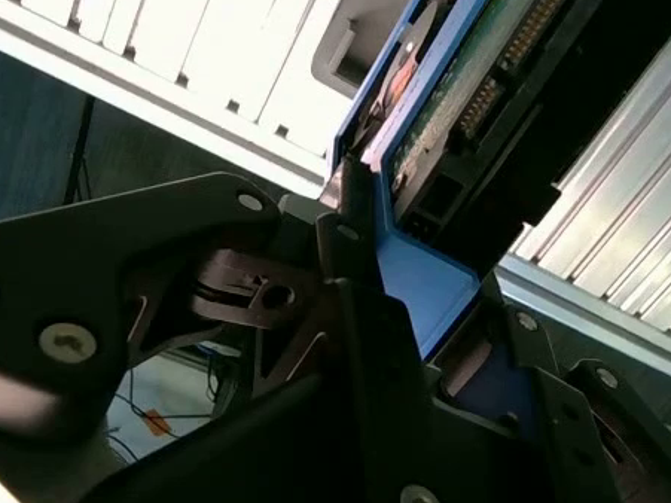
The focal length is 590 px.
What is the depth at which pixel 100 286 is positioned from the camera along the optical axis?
79mm

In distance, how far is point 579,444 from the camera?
0.088m

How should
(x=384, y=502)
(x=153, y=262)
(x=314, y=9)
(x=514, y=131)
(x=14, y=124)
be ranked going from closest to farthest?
(x=384, y=502) → (x=153, y=262) → (x=514, y=131) → (x=314, y=9) → (x=14, y=124)

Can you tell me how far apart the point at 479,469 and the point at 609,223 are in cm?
45.0

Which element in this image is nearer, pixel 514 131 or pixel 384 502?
pixel 384 502

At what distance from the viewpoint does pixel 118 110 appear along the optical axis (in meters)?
1.263

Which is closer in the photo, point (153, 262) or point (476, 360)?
point (153, 262)

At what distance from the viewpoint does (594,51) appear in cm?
10.9

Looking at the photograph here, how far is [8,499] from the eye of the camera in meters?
0.064

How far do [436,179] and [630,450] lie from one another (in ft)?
0.214

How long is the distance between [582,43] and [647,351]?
51.6 cm

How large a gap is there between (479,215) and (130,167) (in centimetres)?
130.2

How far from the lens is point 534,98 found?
11.5 centimetres

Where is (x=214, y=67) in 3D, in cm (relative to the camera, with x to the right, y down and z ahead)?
(-8.6, -13.1, 42.8)

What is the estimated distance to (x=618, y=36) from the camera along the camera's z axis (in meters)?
0.107

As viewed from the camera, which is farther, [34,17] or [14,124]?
[14,124]

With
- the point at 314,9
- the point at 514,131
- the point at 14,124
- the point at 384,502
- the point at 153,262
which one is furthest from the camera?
the point at 14,124

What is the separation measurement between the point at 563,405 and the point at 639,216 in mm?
437

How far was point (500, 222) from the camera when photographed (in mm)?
128

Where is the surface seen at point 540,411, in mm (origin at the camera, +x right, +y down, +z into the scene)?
(33, 26, 93)

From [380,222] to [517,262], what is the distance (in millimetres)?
393

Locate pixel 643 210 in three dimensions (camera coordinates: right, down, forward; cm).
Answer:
(25.3, -3.4, 47.1)

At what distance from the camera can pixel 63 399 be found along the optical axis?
65mm
